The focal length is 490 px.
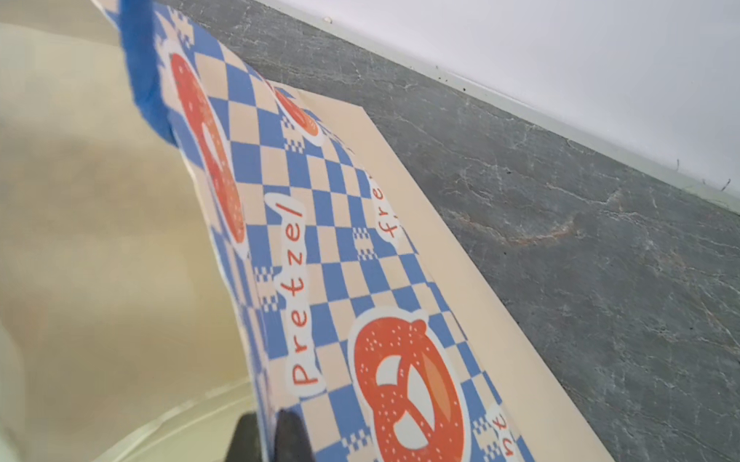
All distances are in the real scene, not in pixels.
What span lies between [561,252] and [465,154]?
0.12 m

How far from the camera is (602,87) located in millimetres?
567

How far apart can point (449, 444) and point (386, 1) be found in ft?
1.66

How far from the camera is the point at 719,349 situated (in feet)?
1.64

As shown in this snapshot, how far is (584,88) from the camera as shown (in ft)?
1.88

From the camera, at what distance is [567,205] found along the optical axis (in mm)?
530

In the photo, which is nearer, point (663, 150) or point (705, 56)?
point (705, 56)

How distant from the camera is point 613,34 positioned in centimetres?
52.2

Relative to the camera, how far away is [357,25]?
1.940ft

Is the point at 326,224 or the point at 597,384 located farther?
the point at 597,384

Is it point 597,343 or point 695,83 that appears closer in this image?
point 597,343

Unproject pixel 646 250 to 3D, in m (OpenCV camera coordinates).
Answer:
(0.247, 0.011, 0.529)

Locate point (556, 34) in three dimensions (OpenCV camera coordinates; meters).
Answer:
(0.184, -0.193, 0.536)

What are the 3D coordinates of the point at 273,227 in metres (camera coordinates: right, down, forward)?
(-0.027, -0.001, 0.132)

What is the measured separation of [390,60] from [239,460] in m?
0.54

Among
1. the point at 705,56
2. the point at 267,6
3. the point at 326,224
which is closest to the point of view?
the point at 326,224

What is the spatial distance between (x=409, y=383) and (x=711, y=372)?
427 mm

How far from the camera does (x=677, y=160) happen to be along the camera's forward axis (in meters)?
0.61

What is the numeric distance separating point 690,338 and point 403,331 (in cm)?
42.1

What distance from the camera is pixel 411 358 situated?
158 millimetres

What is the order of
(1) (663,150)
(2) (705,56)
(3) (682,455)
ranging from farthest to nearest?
(1) (663,150)
(2) (705,56)
(3) (682,455)

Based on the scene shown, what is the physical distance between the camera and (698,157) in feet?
1.96

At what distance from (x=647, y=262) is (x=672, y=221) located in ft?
0.20
